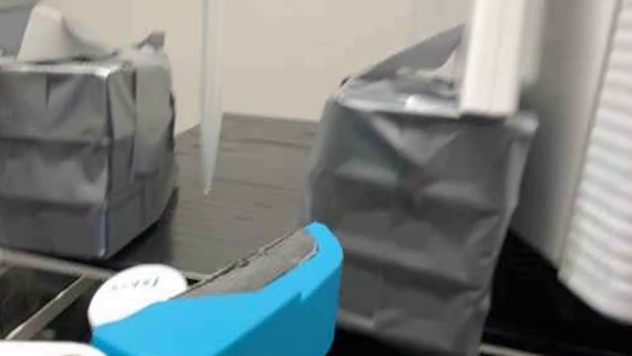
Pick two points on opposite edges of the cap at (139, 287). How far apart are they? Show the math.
True span ~ 3.8 cm
Opposite edges: (89, 309), (177, 271)
Apparent span = sqrt((177 - 89)**2 + (309 - 271)**2) = 96 px
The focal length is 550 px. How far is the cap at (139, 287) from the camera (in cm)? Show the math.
Distance = focal length * true span / apparent span = 550 * 3.8 / 96 = 21.8 cm
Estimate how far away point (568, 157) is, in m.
0.245
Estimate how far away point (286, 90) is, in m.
0.795
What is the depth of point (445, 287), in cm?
24.9
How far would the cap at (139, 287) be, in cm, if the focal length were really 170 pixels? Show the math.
Distance = focal length * true span / apparent span = 170 * 3.8 / 96 = 6.7 cm
